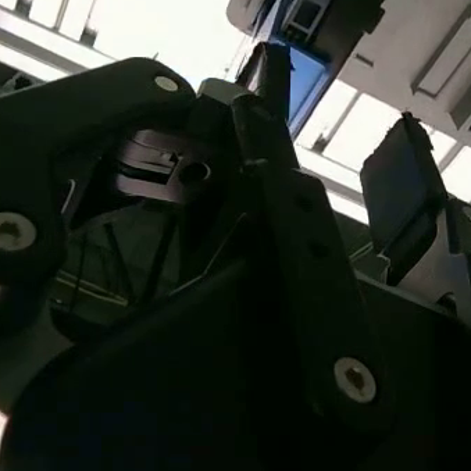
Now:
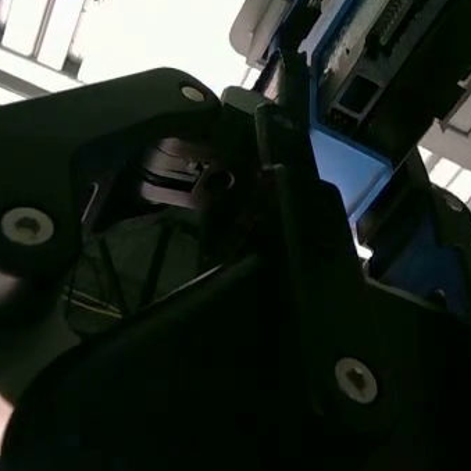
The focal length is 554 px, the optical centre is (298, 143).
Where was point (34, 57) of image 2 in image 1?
[56, 29]
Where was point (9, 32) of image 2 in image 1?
[35, 8]
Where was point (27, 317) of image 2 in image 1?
on the gripper
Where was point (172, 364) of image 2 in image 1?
on the gripper
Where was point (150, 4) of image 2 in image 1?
out of view
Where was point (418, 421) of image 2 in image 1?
on the gripper
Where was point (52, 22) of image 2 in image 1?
out of view
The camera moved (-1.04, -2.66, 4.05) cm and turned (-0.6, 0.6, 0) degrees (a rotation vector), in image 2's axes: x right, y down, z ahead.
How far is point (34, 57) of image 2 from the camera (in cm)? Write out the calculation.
Match in image 1: (56, 29)
Lens distortion: small
Corrected for the turn = (56, 29) rotated by (0.6, -0.6, 0) degrees = (49, 22)
Parallax in y = 22 - 57 = -35 px
Pixels from centre = 22 - 143 = -121 px
Depth = (focal length * move down - pixels from centre * move ahead) / parallax = (554 * (-2.66) - (-121) * 4.05) / (-35) = (-1473.64 - (-490.05)) / (-35) = -983.59 / (-35) = 28.1 cm
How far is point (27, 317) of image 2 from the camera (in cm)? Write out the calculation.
Match in image 1: it moves with the camera, so can't triangulate
Depth ≈ 6.4 cm
